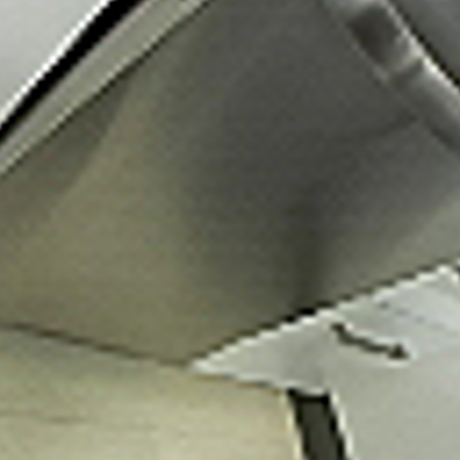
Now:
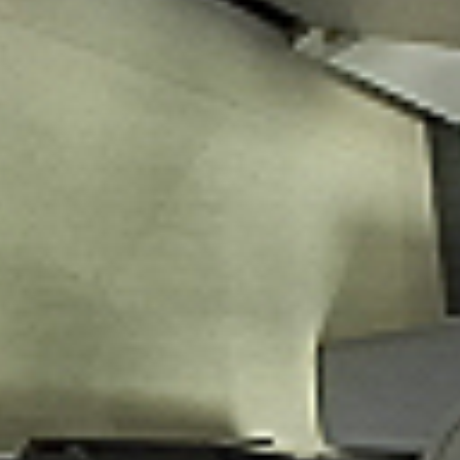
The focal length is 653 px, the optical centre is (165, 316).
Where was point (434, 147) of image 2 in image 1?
[300, 419]
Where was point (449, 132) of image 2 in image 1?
[311, 406]
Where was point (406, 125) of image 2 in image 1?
[274, 402]
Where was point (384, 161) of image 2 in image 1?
[258, 438]
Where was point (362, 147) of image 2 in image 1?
[236, 426]
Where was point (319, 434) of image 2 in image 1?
out of view
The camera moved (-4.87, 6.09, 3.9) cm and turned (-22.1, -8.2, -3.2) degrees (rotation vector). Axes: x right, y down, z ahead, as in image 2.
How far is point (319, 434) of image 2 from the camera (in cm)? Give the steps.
Same point in image 1: out of view, so can't triangulate
Estimated depth ≈ 120.7 cm
